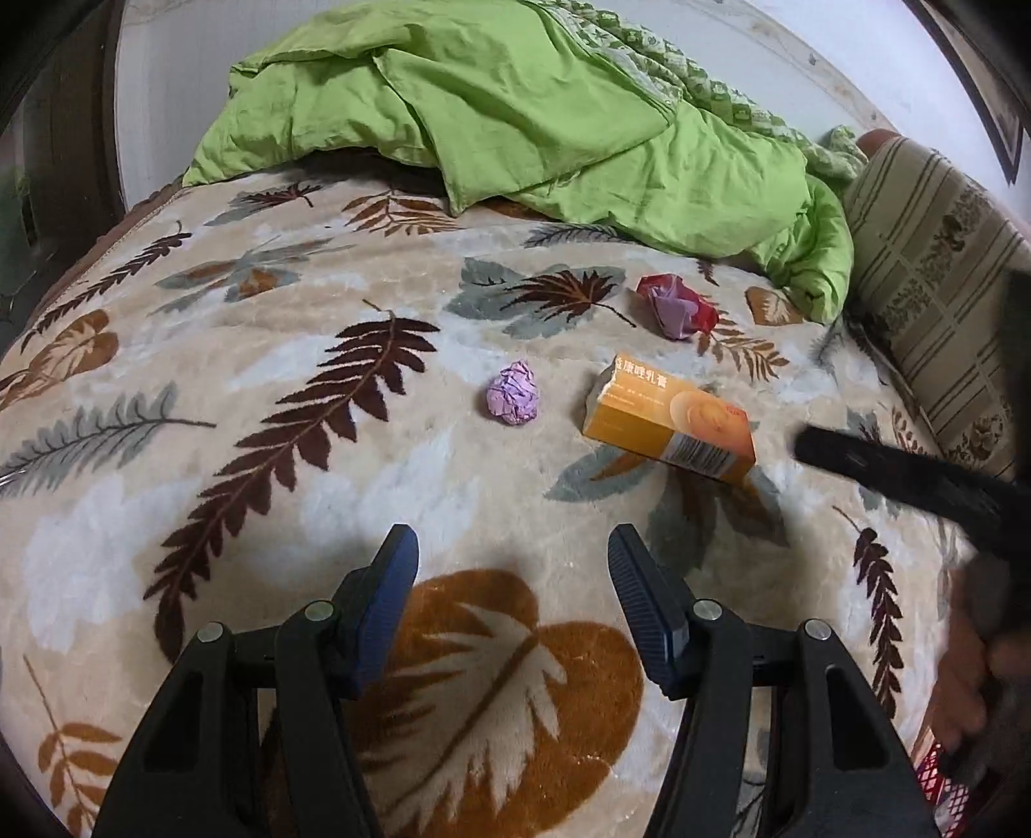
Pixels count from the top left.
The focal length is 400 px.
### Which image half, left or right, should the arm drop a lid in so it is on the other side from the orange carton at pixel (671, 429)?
left

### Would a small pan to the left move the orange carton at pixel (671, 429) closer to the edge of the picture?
yes

